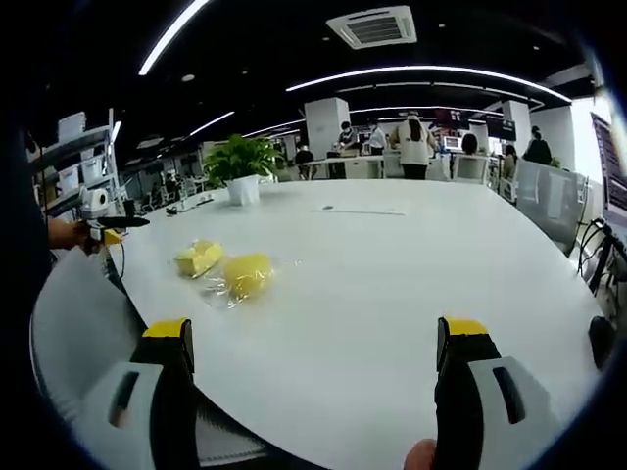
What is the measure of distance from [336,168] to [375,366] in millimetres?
4127

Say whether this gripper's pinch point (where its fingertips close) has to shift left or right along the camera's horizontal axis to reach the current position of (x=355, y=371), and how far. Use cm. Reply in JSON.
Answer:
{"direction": "right", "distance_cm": 2.8}

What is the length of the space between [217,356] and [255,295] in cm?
12.2

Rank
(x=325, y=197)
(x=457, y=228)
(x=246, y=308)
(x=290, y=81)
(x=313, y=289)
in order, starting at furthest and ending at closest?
1. (x=290, y=81)
2. (x=325, y=197)
3. (x=457, y=228)
4. (x=313, y=289)
5. (x=246, y=308)

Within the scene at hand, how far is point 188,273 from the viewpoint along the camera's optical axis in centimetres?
36.5

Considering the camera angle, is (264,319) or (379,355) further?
(264,319)

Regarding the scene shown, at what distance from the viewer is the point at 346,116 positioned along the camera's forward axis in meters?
5.054

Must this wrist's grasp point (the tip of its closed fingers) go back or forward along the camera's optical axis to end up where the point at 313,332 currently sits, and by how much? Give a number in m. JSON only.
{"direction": "forward", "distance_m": 0.093}

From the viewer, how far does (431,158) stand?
250.4 cm

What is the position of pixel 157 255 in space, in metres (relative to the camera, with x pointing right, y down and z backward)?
(-0.480, 0.073, -0.492)

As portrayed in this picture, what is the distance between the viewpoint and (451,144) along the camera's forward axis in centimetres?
246.9

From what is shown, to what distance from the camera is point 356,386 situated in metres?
0.148

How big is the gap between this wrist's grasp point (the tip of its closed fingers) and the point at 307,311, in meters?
0.138

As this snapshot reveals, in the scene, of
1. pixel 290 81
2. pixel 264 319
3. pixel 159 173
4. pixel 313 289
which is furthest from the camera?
pixel 159 173

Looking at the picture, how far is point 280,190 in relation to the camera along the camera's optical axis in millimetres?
1122

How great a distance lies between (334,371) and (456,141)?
3467 millimetres

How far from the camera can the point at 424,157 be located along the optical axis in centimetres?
226.3

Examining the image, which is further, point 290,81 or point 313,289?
point 290,81

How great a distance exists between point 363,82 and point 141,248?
5198 mm

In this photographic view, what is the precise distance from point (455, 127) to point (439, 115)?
306 millimetres

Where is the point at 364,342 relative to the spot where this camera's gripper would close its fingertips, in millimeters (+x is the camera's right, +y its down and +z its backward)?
(43, 66, -69)

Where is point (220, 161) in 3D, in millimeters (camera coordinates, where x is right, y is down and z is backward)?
(-411, -307, -802)

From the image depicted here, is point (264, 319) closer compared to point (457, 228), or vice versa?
point (264, 319)

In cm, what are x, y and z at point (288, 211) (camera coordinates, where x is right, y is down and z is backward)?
(-8.9, -6.5, -69.3)

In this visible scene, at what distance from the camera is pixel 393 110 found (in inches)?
193.26

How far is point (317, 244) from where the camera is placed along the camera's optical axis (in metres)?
0.437

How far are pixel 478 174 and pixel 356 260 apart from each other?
2.319 meters
